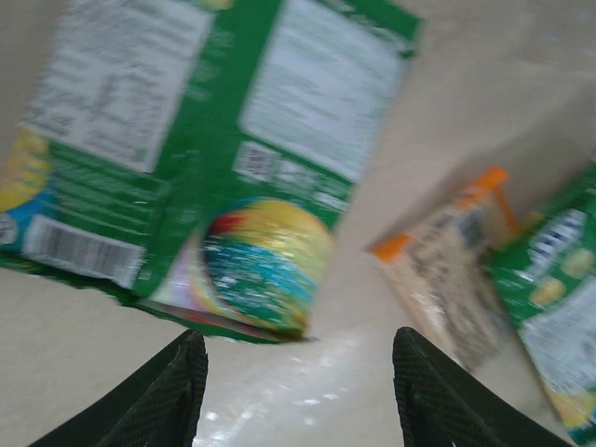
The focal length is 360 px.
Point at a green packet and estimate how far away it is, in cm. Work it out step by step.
Pixel: (196, 142)
Edges: (39, 82), (356, 186)
Size in pixels = sqrt((356 - 39)**2 + (186 - 82)**2) = 334 px
True size ~ 12.0 cm
Depth = focal length * true size / size in pixels = 360 * 12.0 / 334 = 12.9 cm
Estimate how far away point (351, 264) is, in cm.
17.9
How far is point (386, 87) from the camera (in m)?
0.151
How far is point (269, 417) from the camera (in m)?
0.173
